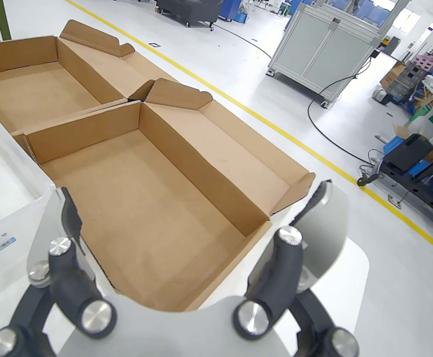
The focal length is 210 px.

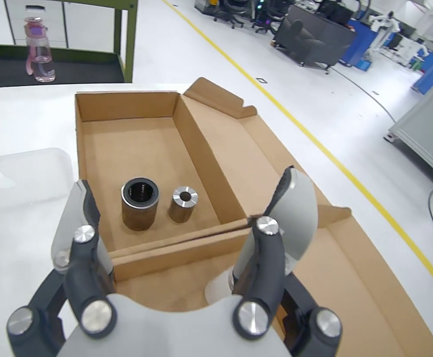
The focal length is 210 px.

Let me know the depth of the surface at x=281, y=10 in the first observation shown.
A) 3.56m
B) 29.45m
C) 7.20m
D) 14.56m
C

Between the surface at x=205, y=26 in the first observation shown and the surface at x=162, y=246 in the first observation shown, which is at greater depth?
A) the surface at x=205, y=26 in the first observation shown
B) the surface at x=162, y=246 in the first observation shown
A

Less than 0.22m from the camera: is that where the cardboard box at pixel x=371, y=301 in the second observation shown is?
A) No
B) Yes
A

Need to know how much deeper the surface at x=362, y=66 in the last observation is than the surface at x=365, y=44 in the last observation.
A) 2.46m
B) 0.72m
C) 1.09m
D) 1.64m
B

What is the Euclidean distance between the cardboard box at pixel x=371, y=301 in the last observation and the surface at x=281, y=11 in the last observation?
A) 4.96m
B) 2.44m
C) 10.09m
A

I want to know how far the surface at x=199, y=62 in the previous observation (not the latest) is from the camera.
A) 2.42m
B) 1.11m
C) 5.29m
A

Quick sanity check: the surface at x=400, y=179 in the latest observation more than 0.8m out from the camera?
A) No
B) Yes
B

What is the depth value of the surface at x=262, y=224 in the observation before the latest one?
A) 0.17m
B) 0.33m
B

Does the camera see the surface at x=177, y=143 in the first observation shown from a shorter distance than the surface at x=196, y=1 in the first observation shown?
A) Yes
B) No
A

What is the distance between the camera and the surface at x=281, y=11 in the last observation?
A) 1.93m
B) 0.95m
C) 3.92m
C

